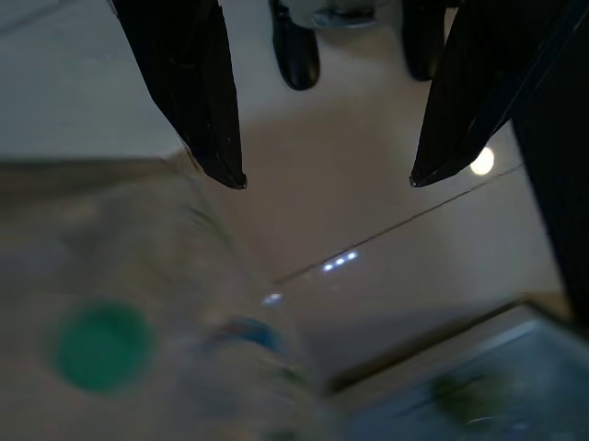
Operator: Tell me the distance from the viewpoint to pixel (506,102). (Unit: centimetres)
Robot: 7.2 cm
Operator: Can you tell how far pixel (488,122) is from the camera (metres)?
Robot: 0.076 m
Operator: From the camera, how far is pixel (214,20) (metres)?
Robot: 0.074 m
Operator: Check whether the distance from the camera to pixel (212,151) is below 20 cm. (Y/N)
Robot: Y
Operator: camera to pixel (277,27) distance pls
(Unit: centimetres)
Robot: 59.6 cm
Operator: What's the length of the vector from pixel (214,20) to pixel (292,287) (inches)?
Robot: 25.5 in
